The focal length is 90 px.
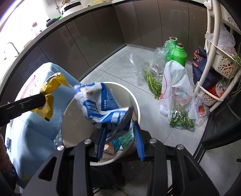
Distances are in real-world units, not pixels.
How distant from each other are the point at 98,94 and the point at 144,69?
73.9 cm

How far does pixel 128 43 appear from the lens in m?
1.23

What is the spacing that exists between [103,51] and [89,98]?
3.866ft

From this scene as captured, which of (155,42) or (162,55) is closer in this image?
(162,55)

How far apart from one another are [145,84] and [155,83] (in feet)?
0.38

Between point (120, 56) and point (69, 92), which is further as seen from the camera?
point (120, 56)

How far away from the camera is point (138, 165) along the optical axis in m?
0.48

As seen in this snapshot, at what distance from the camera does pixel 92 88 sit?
0.12 metres

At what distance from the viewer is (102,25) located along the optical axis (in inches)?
33.17

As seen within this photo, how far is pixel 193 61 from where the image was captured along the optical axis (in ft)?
1.56

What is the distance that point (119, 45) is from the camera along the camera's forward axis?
1211mm

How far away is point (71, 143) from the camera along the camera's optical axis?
0.19 metres

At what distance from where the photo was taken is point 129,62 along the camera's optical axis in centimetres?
101.9

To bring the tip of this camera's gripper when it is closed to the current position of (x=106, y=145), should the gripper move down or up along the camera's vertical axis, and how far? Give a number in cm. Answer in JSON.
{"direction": "down", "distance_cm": 12.2}

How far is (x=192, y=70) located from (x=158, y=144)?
707 millimetres

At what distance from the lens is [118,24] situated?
97.9 cm

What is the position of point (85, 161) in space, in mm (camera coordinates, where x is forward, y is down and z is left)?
(51, 43, 25)

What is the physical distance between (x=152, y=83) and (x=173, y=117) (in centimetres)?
32.7

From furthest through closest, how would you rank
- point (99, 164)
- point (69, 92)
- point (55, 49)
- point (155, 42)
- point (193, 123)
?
point (155, 42) > point (55, 49) > point (193, 123) > point (69, 92) > point (99, 164)

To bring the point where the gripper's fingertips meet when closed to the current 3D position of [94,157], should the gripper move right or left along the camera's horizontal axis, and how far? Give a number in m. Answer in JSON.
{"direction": "left", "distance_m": 0.022}

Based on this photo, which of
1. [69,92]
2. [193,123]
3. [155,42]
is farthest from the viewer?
[155,42]

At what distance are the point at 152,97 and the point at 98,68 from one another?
77.7 cm

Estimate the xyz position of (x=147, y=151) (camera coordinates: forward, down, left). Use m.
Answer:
(0.065, 0.041, -0.021)

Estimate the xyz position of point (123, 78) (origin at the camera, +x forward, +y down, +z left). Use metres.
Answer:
(0.907, -0.219, -0.026)

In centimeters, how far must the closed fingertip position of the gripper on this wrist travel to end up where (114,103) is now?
3.4

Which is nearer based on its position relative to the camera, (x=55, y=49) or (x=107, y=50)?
(x=55, y=49)

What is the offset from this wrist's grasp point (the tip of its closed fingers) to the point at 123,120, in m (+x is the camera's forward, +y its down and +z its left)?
(-0.037, -0.016, -0.001)
